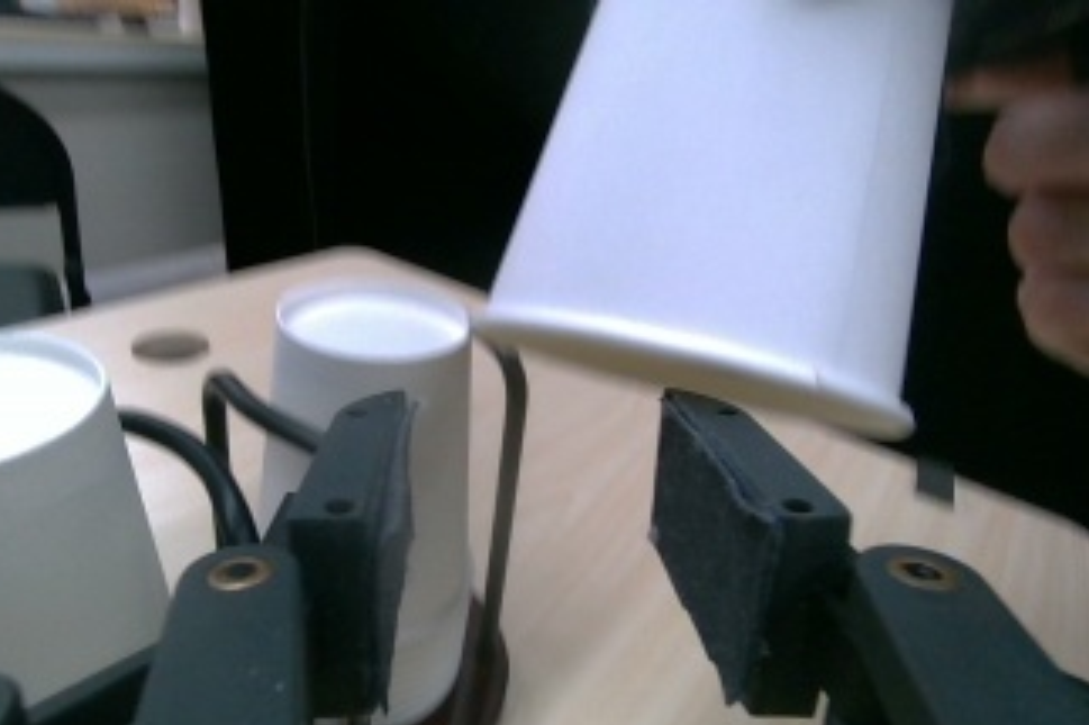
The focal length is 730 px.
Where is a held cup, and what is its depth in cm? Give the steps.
Position in the image: (743, 187)
Endpoints: (530, 183), (922, 221)
Span in pixels = sqrt((922 - 530)**2 + (221 - 183)**2) = 394 px
True span ~ 6.8 cm
Depth = focal length * true span / span in pixels = 730 * 6.8 / 394 = 12.6 cm
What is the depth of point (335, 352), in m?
0.182
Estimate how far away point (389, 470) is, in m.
0.086
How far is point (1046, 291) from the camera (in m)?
0.160
